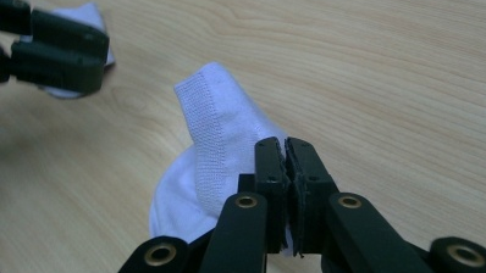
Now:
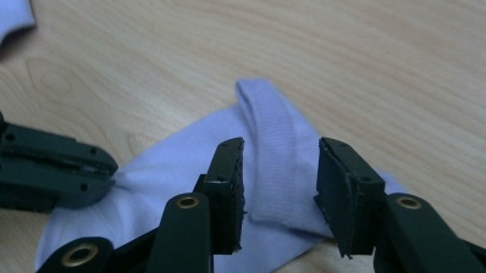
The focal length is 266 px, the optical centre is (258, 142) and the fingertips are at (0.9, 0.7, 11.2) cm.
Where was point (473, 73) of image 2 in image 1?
[478, 57]
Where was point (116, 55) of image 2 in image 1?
[177, 77]
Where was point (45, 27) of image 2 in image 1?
[121, 63]
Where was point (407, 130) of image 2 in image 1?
[422, 109]
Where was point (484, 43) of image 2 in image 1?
out of view
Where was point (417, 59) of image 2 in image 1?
[425, 51]
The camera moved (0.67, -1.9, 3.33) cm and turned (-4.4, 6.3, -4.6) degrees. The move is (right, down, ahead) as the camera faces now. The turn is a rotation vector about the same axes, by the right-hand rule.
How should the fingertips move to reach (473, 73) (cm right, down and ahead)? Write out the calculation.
Same point in image 1: (478, 57)
Lens distortion: small
With the camera's turn undone = (478, 57) rotated by (4.4, -6.3, 4.6) degrees = (443, 58)
Shift in x = 443 - 473 = -30 px
Pixels from centre = 443 - 258 = 185 px
Depth = (focal length * move right - pixels from centre * move ahead) / shift = (266 * 0.67 - 185 * 3.33) / (-30) = (178.22 - 616.05) / (-30) = -437.83 / (-30) = 14.6 cm
Right of the camera = (x - centre x) * depth / focal length = (473 - 258) * 14.6 / 266 = 11.8 cm
Down from the camera = (y - centre y) * depth / focal length = (73 - 142) * 14.6 / 266 = -3.8 cm
Offset = (right, down, depth) - fingertips = (11.8, -3.8, 14.6) - (0.9, 0.7, 11.2) = (10.9, -4.5, 3.4) cm
Would the fingertips close on that exact spot? no
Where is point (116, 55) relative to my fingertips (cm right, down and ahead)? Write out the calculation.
Same point in image 1: (177, 77)
Lens distortion: small
With the camera's turn undone = (177, 77) rotated by (4.4, -6.3, 4.6) degrees = (148, 44)
Shift in x = 148 - 116 = 32 px
Pixels from centre = 148 - 258 = -110 px
Depth = (focal length * move right - pixels from centre * move ahead) / shift = (266 * 0.67 - (-110) * 3.33) / 32 = (178.22 - (-366.3)) / 32 = 544.52 / 32 = 17.0 cm
Right of the camera = (x - centre x) * depth / focal length = (116 - 258) * 17.0 / 266 = -9.1 cm
Down from the camera = (y - centre y) * depth / focal length = (55 - 142) * 17.0 / 266 = -5.6 cm
Offset = (right, down, depth) - fingertips = (-9.1, -5.6, 17.0) - (0.9, 0.7, 11.2) = (-10.0, -6.3, 5.8) cm
Would the fingertips close on that exact spot? no
